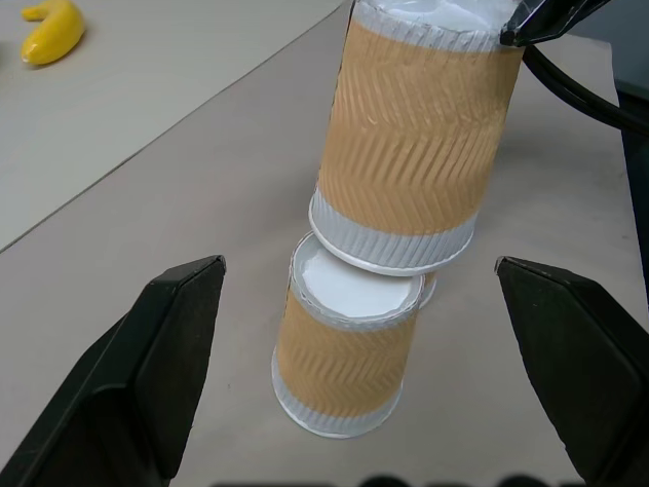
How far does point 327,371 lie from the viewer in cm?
16.6

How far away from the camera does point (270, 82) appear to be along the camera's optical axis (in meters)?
0.435

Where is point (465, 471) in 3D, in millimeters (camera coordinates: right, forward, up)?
(64, 182, -104)

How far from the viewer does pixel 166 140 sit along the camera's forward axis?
0.350 meters

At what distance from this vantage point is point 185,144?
347mm

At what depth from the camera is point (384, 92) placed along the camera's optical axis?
0.117m

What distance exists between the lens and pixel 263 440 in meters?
0.188

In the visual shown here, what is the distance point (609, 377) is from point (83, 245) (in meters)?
0.285

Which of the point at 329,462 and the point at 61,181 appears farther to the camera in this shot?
the point at 61,181

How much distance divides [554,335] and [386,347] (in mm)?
87

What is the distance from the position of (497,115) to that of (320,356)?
107mm

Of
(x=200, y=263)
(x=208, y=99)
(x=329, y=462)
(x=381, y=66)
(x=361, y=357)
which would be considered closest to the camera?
(x=200, y=263)

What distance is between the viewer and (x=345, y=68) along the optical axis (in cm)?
12.5

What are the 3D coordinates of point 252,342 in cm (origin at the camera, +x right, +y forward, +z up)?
(-4.0, 22.1, -5.4)

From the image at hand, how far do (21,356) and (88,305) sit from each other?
39 mm

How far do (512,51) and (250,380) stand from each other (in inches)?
7.11

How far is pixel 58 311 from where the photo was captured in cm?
22.8

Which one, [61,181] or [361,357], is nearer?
[361,357]

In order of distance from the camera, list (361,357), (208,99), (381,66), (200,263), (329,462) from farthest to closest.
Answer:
(208,99)
(329,462)
(361,357)
(381,66)
(200,263)

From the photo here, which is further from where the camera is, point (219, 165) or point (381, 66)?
point (219, 165)

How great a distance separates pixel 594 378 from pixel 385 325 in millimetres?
87

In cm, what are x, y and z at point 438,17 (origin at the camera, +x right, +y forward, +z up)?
(3.1, 10.8, 6.1)

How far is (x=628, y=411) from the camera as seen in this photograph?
0.060 meters
